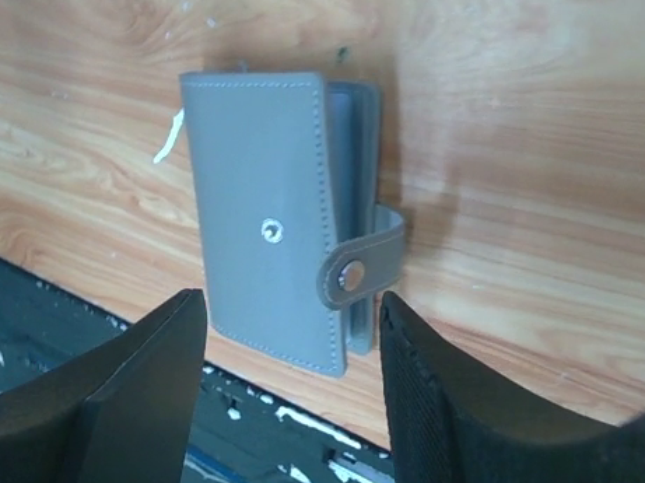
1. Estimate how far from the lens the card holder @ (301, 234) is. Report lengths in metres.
0.201 metres
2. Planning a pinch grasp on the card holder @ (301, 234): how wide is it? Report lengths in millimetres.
72 millimetres
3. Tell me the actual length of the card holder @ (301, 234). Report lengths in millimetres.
103 millimetres
